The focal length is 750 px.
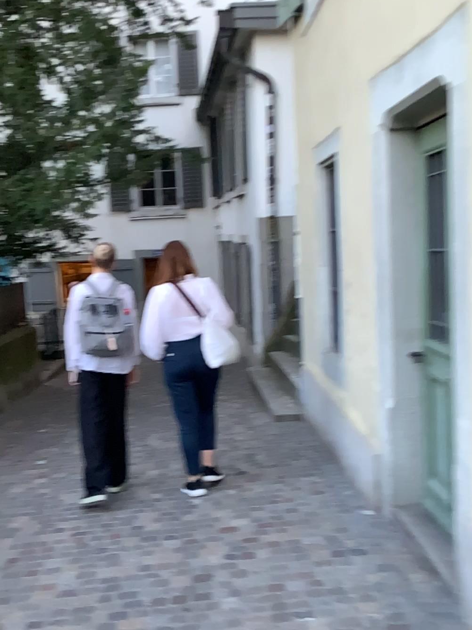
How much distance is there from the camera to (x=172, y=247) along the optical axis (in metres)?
4.91

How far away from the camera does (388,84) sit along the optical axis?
362cm

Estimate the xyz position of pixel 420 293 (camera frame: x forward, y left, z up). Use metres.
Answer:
(3.88, -0.95, 0.11)

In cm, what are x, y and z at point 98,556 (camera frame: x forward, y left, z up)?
(396, 74, -129)

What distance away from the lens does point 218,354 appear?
15.8 ft

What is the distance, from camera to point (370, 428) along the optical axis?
4474 millimetres

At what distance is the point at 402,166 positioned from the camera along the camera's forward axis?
12.4 ft

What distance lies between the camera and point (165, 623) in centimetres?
312

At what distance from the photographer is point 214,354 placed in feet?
15.8

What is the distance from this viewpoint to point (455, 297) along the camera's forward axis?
3492 mm

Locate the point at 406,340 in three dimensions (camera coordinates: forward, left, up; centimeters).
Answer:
(394, -89, -13)

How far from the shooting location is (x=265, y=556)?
3781 millimetres
